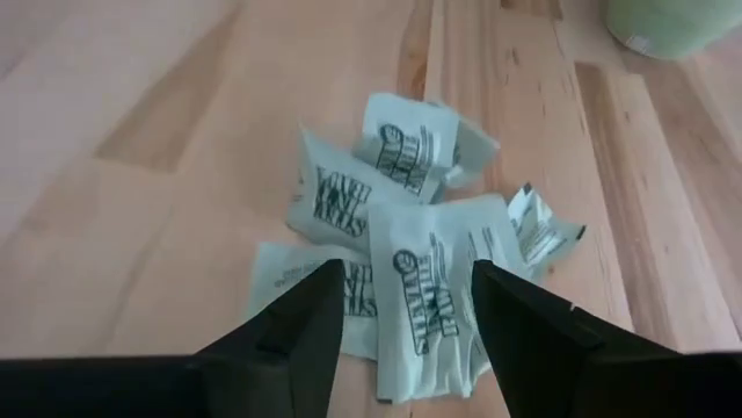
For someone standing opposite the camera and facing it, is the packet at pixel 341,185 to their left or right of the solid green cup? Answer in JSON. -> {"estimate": "right"}
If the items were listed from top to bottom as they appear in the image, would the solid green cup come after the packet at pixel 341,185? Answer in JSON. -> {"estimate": "no"}
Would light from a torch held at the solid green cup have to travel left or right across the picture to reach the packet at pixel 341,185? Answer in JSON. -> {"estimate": "left"}
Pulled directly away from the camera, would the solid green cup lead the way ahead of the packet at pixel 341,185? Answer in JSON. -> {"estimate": "yes"}
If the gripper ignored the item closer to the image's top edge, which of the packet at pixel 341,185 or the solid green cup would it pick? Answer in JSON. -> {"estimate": "the packet"}
